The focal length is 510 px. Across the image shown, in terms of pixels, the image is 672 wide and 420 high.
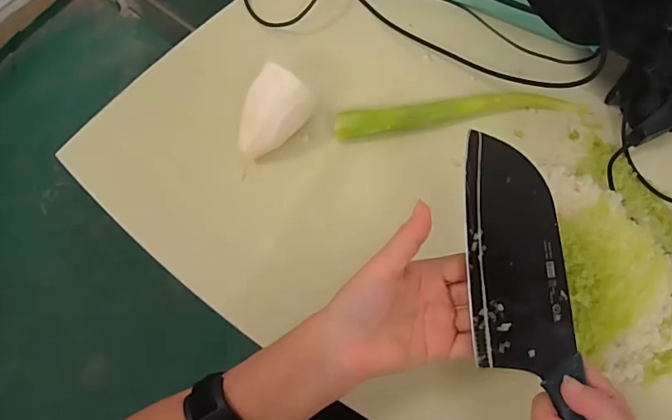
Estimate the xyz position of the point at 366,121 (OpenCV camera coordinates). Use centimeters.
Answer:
(2.9, -8.4, 48.0)

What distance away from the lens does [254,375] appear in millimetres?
323

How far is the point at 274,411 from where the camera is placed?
0.311m

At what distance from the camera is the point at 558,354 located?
29.3cm

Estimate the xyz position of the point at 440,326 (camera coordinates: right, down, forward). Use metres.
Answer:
(0.066, 0.078, 0.328)

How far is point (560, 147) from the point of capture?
47.8 centimetres

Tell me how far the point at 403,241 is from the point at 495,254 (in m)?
0.065

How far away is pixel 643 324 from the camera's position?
1.169 ft

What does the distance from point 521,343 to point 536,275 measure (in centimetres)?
4.7

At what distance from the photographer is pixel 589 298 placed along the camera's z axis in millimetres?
373

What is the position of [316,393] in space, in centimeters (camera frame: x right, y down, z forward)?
(-1.7, 11.9, 31.7)

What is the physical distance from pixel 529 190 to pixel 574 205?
0.110 m

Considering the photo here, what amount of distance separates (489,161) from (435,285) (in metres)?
0.097

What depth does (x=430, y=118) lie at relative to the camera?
1.602 ft

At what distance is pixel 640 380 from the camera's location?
36.0 centimetres

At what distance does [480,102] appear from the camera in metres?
0.499
